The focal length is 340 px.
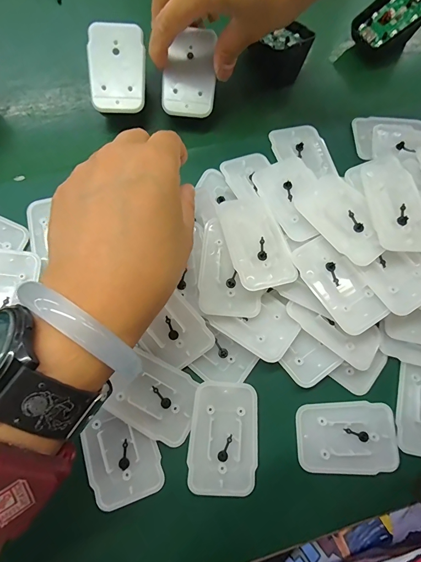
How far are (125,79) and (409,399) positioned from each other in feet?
1.068

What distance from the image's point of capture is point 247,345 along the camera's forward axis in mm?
230

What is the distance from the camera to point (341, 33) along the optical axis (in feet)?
1.060

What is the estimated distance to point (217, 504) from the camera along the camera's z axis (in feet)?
0.705

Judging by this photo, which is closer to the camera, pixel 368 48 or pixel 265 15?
pixel 265 15

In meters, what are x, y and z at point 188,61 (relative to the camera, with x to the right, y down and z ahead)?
(-0.018, -0.181, 0.279)

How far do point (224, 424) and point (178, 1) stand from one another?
283 mm

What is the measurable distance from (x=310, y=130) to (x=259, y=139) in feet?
0.147

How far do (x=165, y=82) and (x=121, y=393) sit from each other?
9.70 inches

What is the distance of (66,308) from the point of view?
0.136m

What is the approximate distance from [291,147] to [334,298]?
0.448 feet

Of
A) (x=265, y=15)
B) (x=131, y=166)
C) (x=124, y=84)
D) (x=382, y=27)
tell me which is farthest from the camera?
(x=382, y=27)

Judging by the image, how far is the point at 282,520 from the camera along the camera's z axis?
0.218 m

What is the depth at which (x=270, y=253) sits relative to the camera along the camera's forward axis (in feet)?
0.771

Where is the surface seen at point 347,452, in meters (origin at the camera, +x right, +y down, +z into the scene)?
(0.092, 0.114, 0.227)

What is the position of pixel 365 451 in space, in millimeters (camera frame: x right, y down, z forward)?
(104, 114, 227)

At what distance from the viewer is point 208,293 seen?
232mm

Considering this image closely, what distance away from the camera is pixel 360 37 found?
0.321 meters

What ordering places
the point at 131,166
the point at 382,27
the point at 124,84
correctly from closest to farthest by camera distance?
the point at 131,166 < the point at 124,84 < the point at 382,27

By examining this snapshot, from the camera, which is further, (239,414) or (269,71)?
(269,71)

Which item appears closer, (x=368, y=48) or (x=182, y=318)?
(x=182, y=318)

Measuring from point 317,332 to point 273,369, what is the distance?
40mm

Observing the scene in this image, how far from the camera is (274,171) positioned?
267 millimetres
